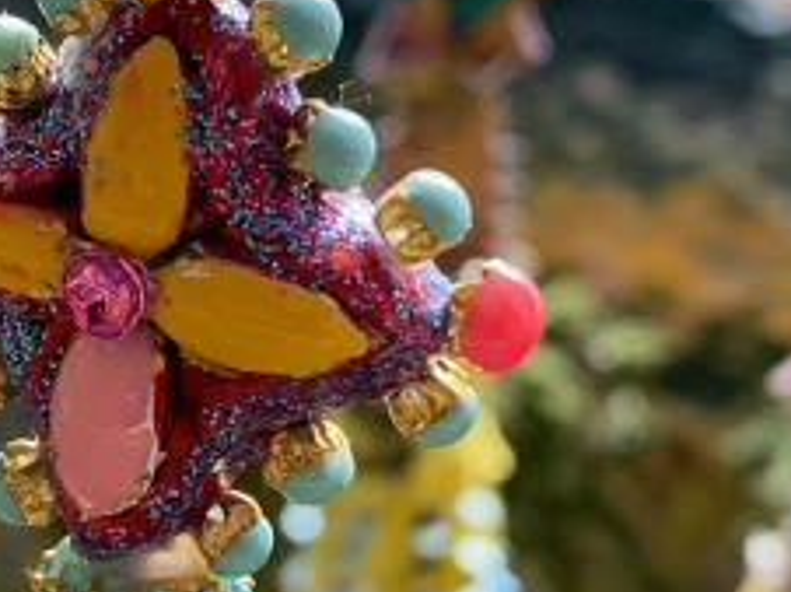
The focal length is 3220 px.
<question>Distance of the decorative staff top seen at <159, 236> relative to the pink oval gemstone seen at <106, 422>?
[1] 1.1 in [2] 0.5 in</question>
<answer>2</answer>
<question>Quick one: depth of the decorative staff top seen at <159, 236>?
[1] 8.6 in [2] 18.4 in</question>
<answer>1</answer>
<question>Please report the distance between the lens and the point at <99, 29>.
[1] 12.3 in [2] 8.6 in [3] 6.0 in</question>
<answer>2</answer>
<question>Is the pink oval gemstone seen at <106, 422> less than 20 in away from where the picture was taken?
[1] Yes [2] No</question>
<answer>1</answer>
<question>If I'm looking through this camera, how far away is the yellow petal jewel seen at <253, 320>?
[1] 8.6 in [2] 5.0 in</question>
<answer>1</answer>
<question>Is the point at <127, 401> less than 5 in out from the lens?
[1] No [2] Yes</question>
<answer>1</answer>
